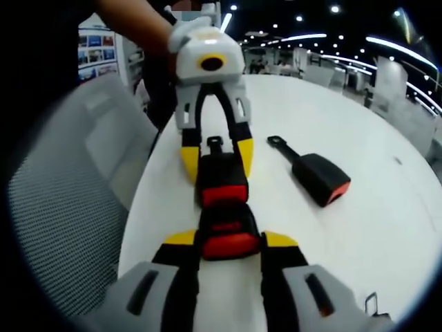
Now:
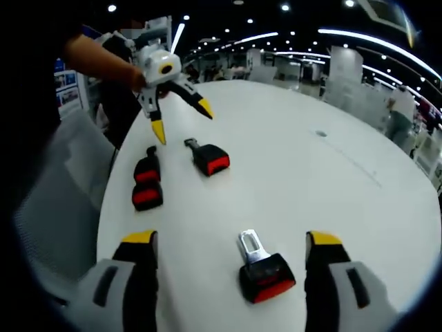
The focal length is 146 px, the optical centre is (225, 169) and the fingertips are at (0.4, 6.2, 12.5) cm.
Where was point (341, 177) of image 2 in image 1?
out of view
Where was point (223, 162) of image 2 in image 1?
[344, 189]
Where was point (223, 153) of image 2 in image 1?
[345, 176]
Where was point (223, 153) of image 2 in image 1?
[345, 177]
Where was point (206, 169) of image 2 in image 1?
[325, 196]
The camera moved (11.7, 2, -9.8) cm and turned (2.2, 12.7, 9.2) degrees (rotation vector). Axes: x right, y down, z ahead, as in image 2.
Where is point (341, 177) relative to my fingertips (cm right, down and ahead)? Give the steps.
Same point in image 1: out of view, so can't triangulate
Estimated depth ≈ 23.6 cm
Right of the camera ≈ 24.4 cm
Down from the camera ≈ 1.7 cm
Offset = (right, down, depth) − fingertips = (24.4, 1.7, 23.6) − (0.4, 6.2, 12.5) = (24.0, -4.5, 11.1) cm
Would closing now pinch that exact spot? no
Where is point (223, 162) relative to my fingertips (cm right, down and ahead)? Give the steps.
Same point in image 1: (344, 189)
Lens distortion: too large to triangulate
Estimated depth ≈ 25.8 cm
Right of the camera = (x − centre x) × depth / focal length = (223 − 225) × 25.8 / 146 = -0.4 cm
Down from the camera = (y − centre y) × depth / focal length = (162 − 169) × 25.8 / 146 = -1.2 cm
Offset = (right, down, depth) − fingertips = (-0.4, -1.2, 25.8) − (0.4, 6.2, 12.5) = (-0.8, -7.4, 13.3) cm
Would closing now pinch that exact spot? no
